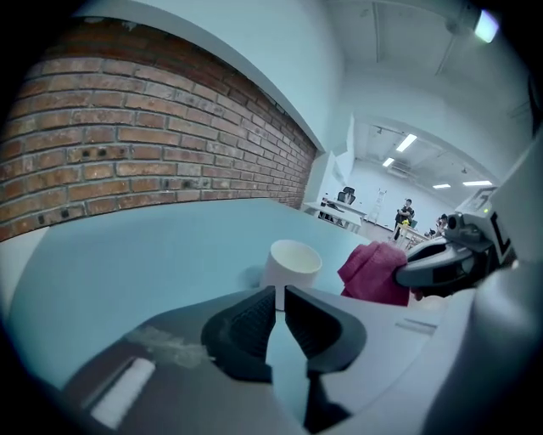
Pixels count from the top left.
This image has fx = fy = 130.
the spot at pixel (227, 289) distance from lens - 20 cm
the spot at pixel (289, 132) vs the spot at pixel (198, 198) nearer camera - the spot at pixel (198, 198)
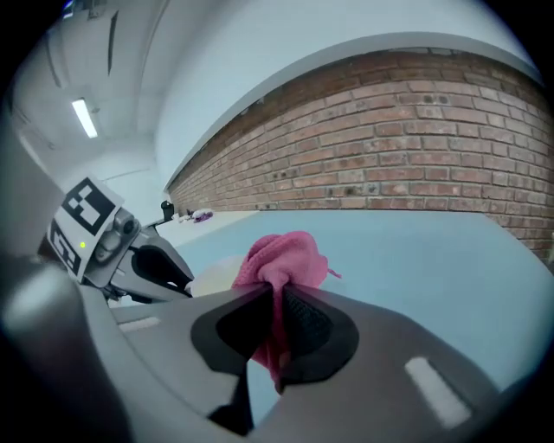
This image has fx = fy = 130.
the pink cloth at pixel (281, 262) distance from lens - 11 cm
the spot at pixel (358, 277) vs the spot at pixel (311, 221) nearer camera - the spot at pixel (358, 277)
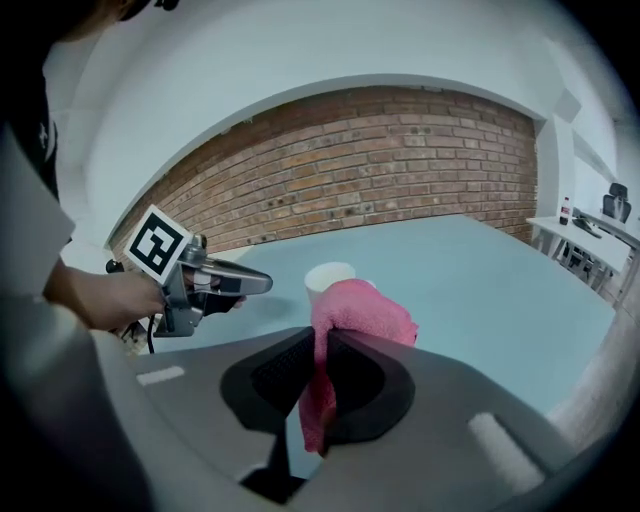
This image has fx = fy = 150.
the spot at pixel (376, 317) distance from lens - 10 cm
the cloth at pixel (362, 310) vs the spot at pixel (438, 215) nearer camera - the cloth at pixel (362, 310)
